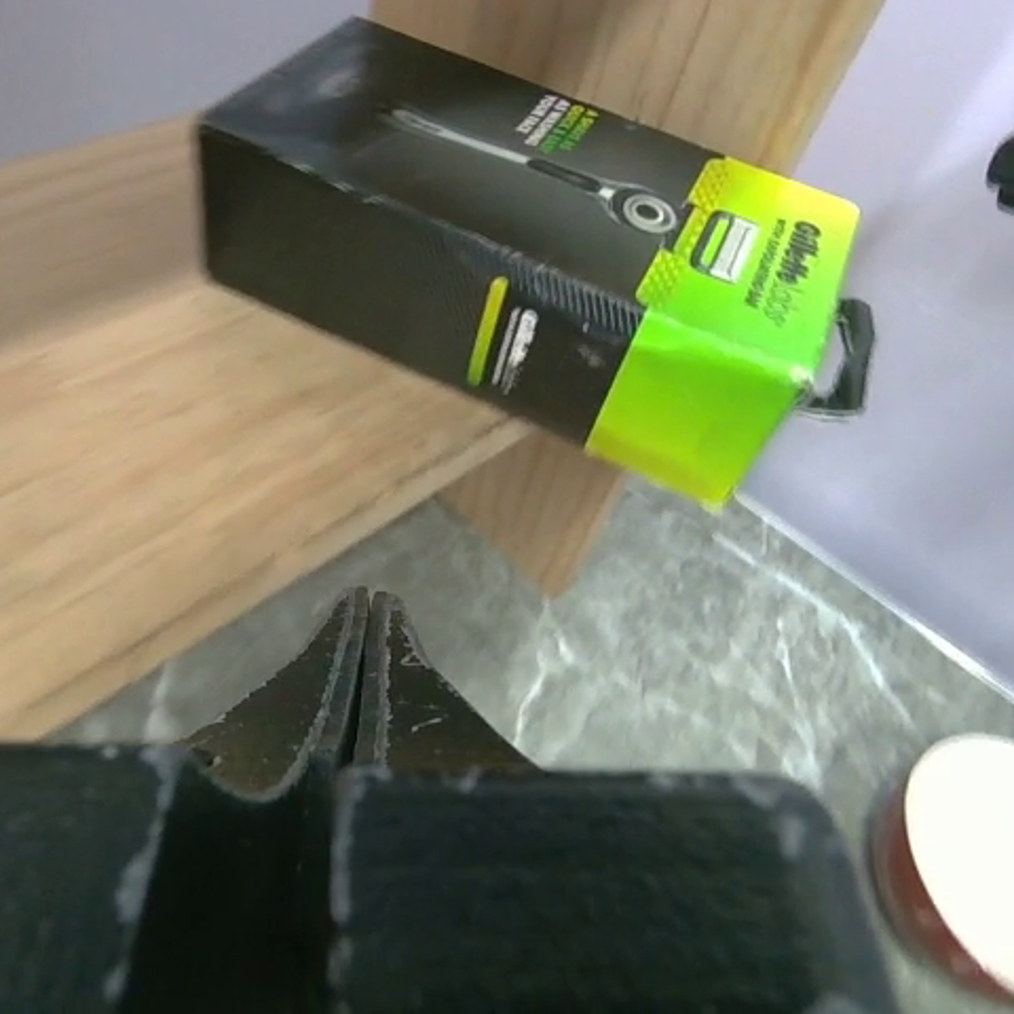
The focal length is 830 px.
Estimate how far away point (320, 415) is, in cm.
24.4
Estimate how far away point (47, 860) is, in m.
0.031
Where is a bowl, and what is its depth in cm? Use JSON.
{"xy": [1002, 846], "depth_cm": 36.1}
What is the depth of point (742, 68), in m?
0.257
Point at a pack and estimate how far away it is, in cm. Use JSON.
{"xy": [516, 254], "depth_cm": 21.5}
